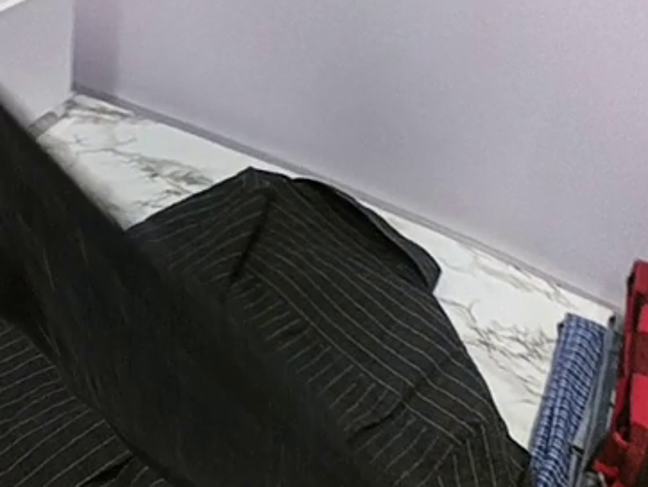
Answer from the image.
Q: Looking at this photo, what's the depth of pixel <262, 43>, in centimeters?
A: Roughly 58.5cm
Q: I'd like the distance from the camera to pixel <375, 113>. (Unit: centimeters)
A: Roughly 57.1cm
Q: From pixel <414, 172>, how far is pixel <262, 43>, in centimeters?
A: Roughly 19.4cm
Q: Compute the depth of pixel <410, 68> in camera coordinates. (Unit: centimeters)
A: Roughly 53.0cm
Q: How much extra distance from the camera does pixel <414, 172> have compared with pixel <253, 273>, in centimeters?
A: Roughly 10.4cm
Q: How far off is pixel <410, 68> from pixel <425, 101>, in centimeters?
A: Roughly 3.2cm
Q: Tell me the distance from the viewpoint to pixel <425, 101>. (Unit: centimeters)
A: Roughly 54.0cm
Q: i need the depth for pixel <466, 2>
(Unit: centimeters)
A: Roughly 47.3cm
